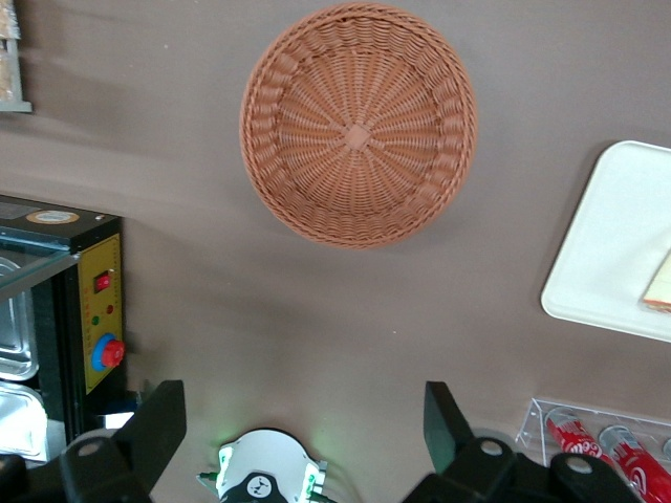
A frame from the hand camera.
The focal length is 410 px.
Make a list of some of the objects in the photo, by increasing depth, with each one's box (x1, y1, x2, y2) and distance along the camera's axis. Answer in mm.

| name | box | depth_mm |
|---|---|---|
| round wicker basket | [240, 3, 477, 248] | 543 |
| black and yellow machine | [0, 196, 127, 462] | 545 |
| white rectangular tray | [541, 141, 671, 342] | 572 |
| silver metal tray | [0, 257, 38, 380] | 581 |
| red soda can | [599, 425, 671, 503] | 586 |
| silver metal tray | [0, 381, 47, 461] | 610 |
| red soda can | [545, 407, 615, 467] | 661 |

